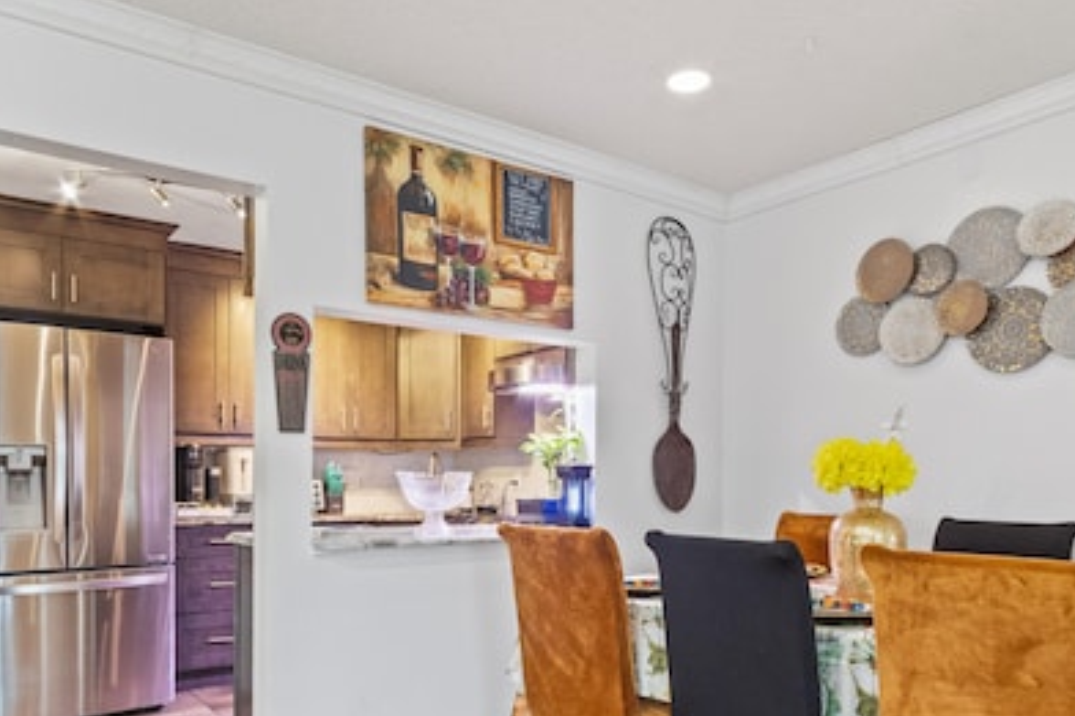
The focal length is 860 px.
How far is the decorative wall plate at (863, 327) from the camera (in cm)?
360.9
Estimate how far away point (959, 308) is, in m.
3.22
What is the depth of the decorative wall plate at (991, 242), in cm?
315.2
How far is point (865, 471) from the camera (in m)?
2.21
